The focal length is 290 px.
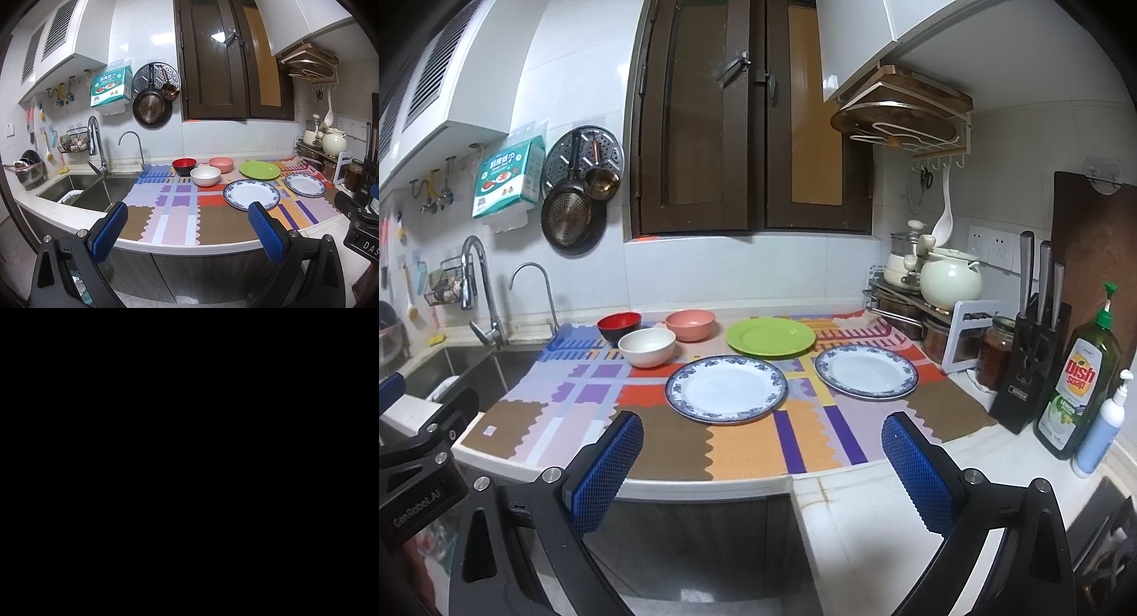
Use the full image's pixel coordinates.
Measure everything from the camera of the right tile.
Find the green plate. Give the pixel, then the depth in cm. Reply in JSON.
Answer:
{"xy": [771, 336], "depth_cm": 70.4}

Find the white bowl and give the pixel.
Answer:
(647, 347)

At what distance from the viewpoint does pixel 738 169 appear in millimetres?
650

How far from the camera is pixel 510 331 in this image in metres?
0.716

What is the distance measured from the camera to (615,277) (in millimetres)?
735

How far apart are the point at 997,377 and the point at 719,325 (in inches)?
26.60

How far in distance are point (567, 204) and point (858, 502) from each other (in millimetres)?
873

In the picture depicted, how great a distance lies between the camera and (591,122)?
0.555 metres

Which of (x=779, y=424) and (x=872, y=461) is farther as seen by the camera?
(x=779, y=424)

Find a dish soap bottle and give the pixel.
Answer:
[1078, 374]

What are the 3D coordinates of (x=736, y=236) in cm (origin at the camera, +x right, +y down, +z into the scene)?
(-7.0, -23.8, 74.5)

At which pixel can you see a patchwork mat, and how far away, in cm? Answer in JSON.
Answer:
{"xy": [664, 441], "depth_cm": 37.4}

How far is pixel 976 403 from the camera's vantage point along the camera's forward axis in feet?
1.391

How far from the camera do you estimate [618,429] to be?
0.299 ft

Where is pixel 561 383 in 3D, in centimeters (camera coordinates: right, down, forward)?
(-40.8, 11.6, 48.6)

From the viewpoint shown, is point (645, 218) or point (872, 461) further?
point (645, 218)

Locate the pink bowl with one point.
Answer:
(691, 324)

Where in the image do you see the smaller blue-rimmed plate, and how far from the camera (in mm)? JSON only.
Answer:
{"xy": [865, 371], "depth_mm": 556}

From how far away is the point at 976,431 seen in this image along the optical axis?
1.179 ft

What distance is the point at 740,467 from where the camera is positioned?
0.336 meters

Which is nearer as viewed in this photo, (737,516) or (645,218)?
(737,516)

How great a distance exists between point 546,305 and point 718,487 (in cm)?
78.7

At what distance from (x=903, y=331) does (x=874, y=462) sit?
452 mm
